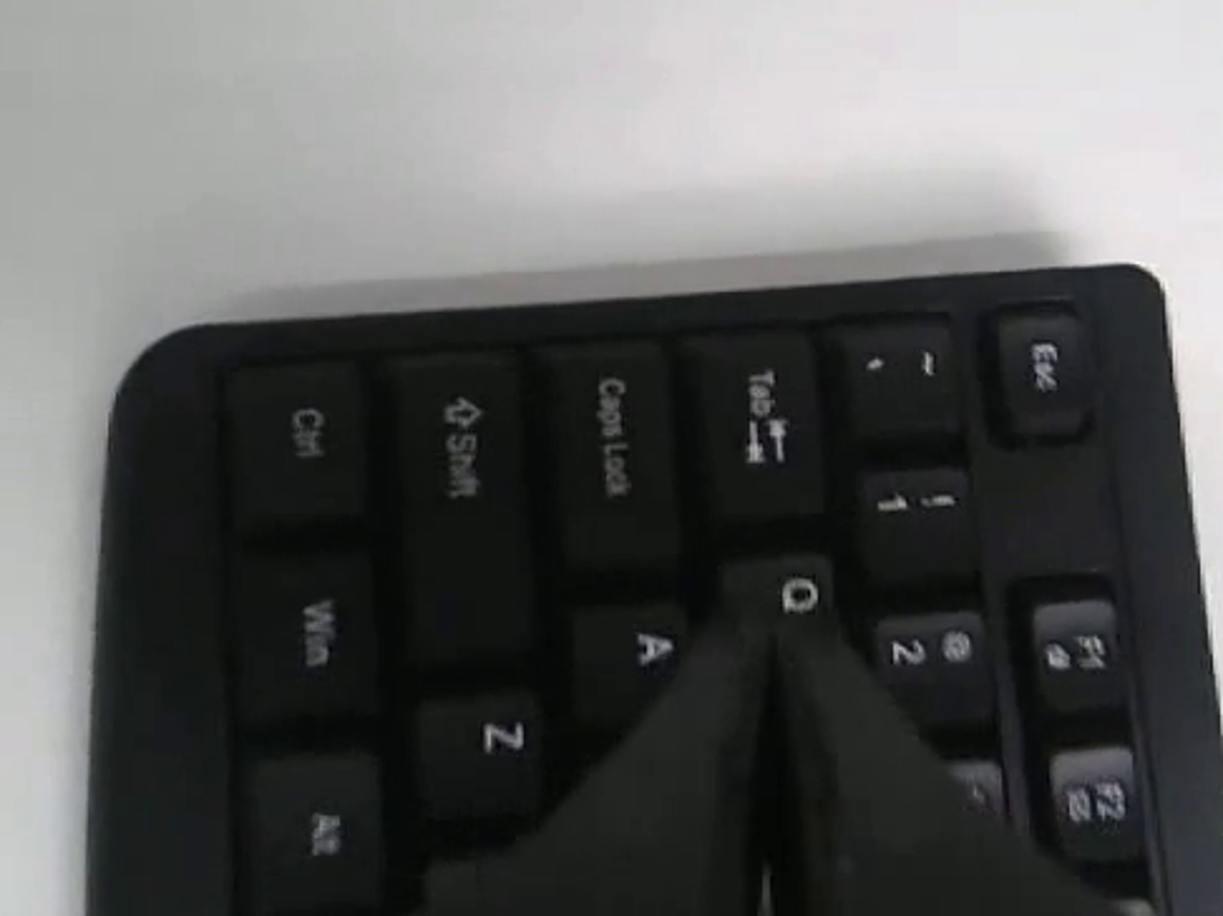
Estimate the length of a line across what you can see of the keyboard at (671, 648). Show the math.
True size ≈ 14.1 cm
Opposite edges: (93, 711), (1202, 592)
Size in pixels = √((1202 − 93)² + (711 − 592)²) = 1115 px
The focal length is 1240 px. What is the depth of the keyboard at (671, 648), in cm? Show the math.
Depth = focal length × true size ÷ size in pixels = 1240 × 14.1 ÷ 1115 = 15.7 cm
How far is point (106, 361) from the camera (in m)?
0.167
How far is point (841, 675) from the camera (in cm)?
10.1
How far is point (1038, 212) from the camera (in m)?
0.187
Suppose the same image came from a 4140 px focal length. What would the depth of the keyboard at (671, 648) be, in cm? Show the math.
Depth = focal length × true size ÷ size in pixels = 4140 × 14.1 ÷ 1115 = 52.4 cm
